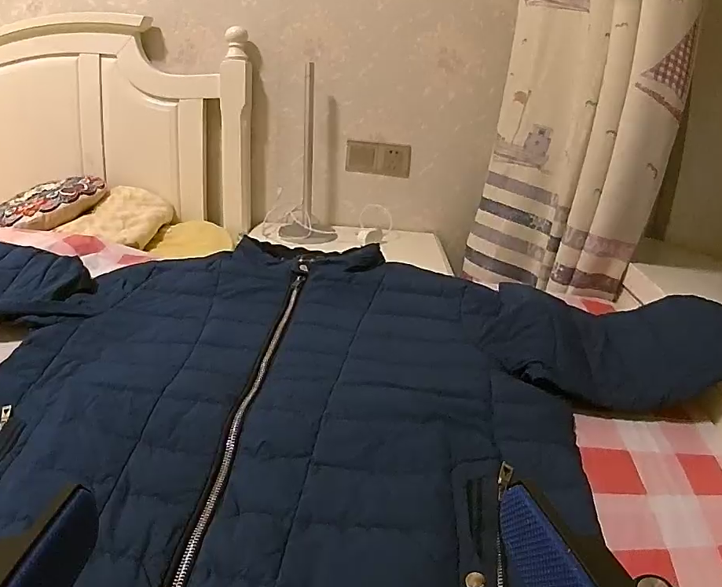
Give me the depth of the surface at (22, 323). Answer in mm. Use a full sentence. In this image, the depth of the surface at (22, 323) is roughly 439 millimeters.
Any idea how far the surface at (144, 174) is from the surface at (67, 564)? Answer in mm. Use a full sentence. As the crow flies, the surface at (144, 174) to the surface at (67, 564) is 1419 millimeters.
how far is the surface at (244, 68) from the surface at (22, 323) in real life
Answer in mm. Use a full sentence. Between the surface at (22, 323) and the surface at (244, 68), the distance is 961 millimeters.
